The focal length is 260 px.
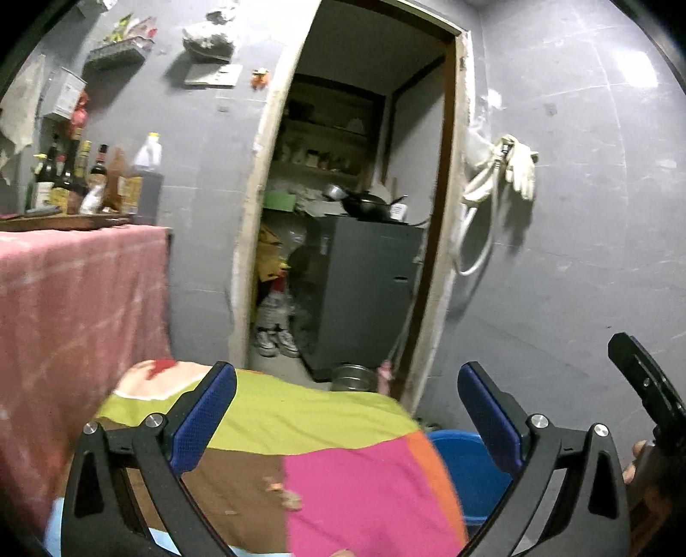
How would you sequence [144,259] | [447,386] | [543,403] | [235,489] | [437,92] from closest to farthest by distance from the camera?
[235,489]
[144,259]
[543,403]
[447,386]
[437,92]

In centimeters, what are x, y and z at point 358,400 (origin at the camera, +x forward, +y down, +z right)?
(41.9, 18.9, 2.3)

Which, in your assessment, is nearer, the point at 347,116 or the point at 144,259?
the point at 144,259

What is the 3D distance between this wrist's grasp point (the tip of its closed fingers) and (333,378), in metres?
1.162

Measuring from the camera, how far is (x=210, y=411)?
82mm

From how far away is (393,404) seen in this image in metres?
0.430

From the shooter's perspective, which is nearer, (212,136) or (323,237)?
(212,136)

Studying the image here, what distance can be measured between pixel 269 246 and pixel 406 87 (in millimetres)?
1623

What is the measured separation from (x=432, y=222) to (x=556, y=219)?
516 millimetres

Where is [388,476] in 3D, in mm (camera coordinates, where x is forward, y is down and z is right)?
(260, 230, 54)

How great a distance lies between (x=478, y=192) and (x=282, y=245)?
4.539 ft

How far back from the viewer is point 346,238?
1.180 meters

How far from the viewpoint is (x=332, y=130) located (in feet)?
6.167

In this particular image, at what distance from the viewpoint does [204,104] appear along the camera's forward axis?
22.06 inches

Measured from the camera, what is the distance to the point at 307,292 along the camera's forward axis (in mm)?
1484

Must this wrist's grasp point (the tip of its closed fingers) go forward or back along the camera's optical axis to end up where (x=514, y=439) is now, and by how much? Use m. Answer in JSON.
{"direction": "back", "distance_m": 0.071}

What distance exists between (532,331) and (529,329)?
0.015 meters

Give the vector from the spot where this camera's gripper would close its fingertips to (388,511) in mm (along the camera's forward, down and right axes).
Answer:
(79, 210, 48)

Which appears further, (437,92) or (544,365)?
(437,92)

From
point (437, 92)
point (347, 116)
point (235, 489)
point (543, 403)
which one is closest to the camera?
point (235, 489)

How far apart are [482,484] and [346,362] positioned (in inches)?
37.97

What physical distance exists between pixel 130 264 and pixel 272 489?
18.07 inches

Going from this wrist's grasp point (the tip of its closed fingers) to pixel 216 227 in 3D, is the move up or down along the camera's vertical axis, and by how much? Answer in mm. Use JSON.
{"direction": "up", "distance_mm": 213}

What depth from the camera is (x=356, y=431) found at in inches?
13.27

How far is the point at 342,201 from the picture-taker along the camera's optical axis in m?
1.447

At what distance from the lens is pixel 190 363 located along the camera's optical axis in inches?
16.11

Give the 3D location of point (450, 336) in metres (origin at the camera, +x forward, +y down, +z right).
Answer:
(1.020, 0.197, 0.439)
